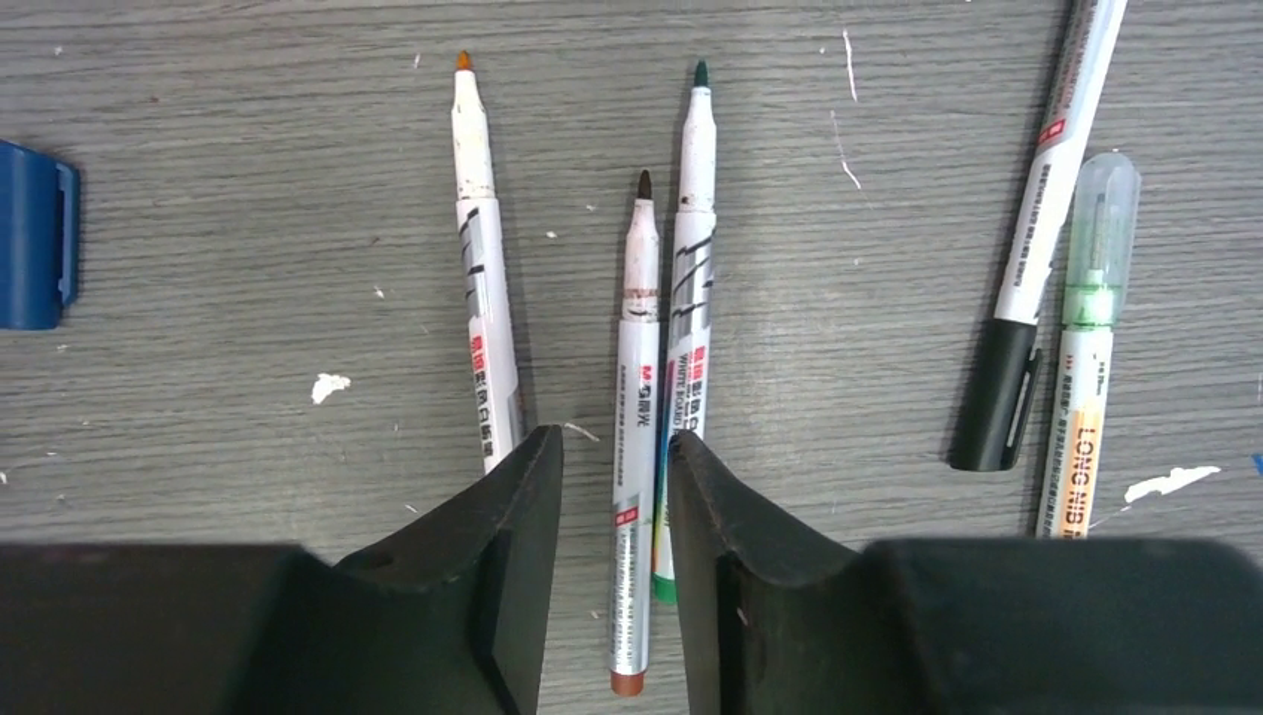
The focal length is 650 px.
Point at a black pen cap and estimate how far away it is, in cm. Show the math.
Position in the image: (988, 425)
Endpoints: (979, 470), (1018, 324)
Apparent size = sqrt((1018 - 979)^2 + (470 - 324)^2) = 151 px
True size: about 3.9 cm
Distance from the camera = focal length * true size / apparent size = 650 * 3.9 / 151 = 16.8 cm
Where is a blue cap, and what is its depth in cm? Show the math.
Position in the image: (37, 179)
Endpoints: (40, 154), (40, 329)
Apparent size = 329 - 154 = 175 px
True size: about 3.9 cm
Distance from the camera = focal length * true size / apparent size = 650 * 3.9 / 175 = 14.5 cm
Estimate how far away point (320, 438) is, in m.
0.16
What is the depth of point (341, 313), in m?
0.16
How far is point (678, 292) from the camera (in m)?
0.16
